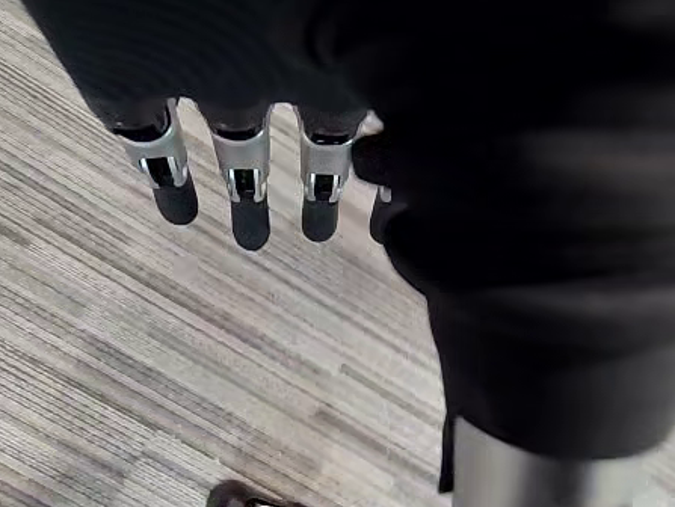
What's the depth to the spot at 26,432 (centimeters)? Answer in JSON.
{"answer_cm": 48.6}

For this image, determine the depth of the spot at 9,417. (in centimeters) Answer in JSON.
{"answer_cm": 48.6}

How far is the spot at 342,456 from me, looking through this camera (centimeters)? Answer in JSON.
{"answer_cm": 55.3}

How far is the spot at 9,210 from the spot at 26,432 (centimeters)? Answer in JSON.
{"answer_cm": 26.9}

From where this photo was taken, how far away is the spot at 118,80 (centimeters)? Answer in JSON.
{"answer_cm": 9.1}

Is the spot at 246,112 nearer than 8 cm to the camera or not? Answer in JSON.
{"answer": false}

